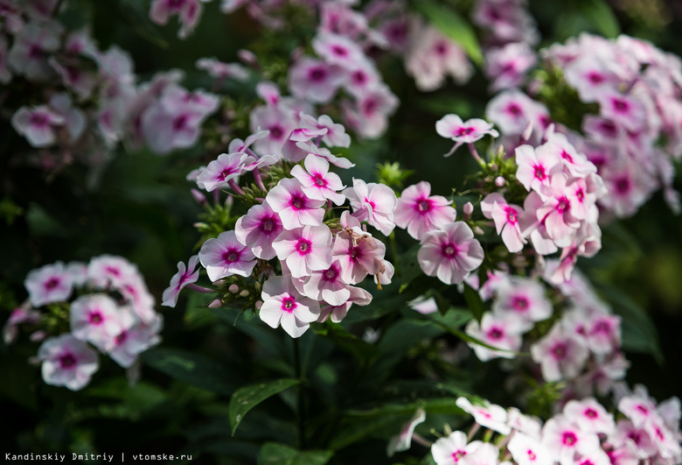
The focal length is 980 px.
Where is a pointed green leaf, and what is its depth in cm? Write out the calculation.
Location: (254, 398)
Edge pixels: (229, 413), (298, 379)
Size in pixels = √((298 − 229)² + (413 − 379)²) = 77 px
Real size ≈ 3.5 cm
Depth = focal length × real size / size in pixels = 980 × 3.5 / 77 = 44.5 cm
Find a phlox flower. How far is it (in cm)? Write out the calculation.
Location: (450, 253)
Edge pixels: (419, 263), (480, 244)
Size in pixels = √((480 − 419)² + (263 − 244)²) = 64 px
Real size ≈ 2.8 cm
Depth = focal length × real size / size in pixels = 980 × 2.8 / 64 = 42.9 cm
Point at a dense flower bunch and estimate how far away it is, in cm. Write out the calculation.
Location: (293, 228)
Edge pixels: (275, 327), (314, 118)
Size in pixels = √((314 − 275)² + (327 − 118)²) = 213 px
Real size ≈ 8.9 cm
Depth = focal length × real size / size in pixels = 980 × 8.9 / 213 = 40.9 cm
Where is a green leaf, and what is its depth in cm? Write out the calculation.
Location: (193, 369)
Edge pixels: (143, 353), (238, 383)
Size in pixels = √((238 − 143)² + (383 − 353)²) = 100 px
Real size ≈ 5.2 cm
Depth = focal length × real size / size in pixels = 980 × 5.2 / 100 = 51.0 cm
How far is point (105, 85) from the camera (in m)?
0.580
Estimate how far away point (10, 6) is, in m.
0.545
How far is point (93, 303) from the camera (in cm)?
50.9
